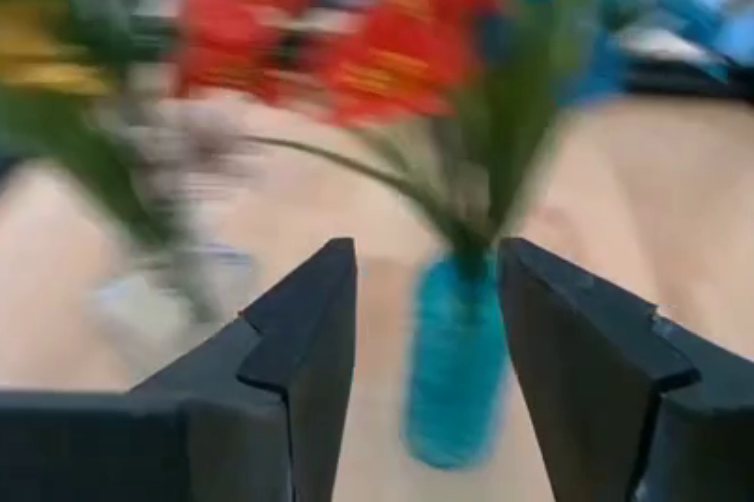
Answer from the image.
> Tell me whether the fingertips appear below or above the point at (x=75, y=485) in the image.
above
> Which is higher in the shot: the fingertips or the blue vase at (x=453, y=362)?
the fingertips
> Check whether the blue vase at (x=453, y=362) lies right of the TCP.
yep
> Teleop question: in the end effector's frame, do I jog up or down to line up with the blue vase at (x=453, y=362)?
down
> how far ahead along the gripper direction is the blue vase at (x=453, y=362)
~0.137m
